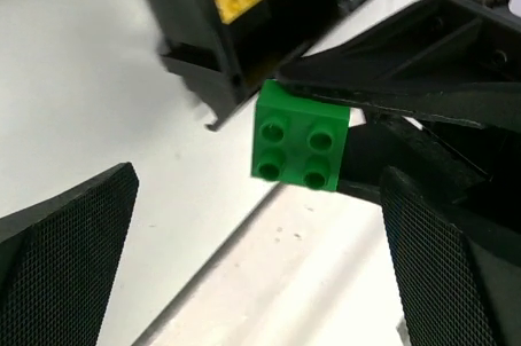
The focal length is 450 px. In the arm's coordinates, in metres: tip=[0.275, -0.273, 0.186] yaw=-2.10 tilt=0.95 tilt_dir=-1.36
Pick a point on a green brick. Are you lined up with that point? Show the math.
Green brick: at (300, 139)
Going straight down, the gripper lands at: (54, 86)
Gap right in the image ≈ 0.013 m
Gap up in the image ≈ 0.011 m, ignoring height (the point only appears below the landing spot because of the viewpoint)
Image right, in the arm's axes = (cos(yaw), sin(yaw)) = (cos(-2.10), sin(-2.10)) = (-0.505, -0.863)
Image up, in the arm's axes = (-sin(yaw), cos(yaw)) = (0.863, -0.505)
Move = gap right · image right + gap up · image up = 0.013 · (-0.505, -0.863) + 0.011 · (0.863, -0.505) = (0.003, -0.017) m
Goal = tip + move = (0.275, -0.273) + (0.003, -0.017) = (0.278, -0.290) m
Distance to move = √(0.003² + (-0.017)²) = 0.017 m
Lined up (within 0.02 m)? 0.017 < 0.02, so yes
